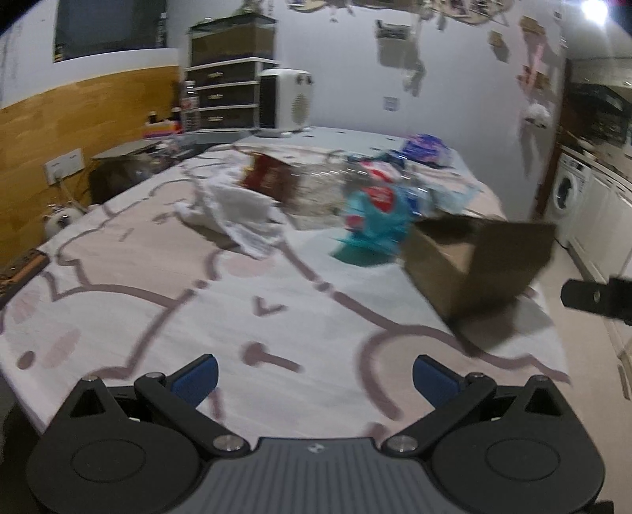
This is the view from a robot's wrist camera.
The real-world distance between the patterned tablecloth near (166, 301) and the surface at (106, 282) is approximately 93mm.
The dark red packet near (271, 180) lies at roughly 359mm from the camera.
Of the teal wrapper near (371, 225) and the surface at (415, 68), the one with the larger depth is the surface at (415, 68).
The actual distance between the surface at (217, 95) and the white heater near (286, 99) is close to 344mm.
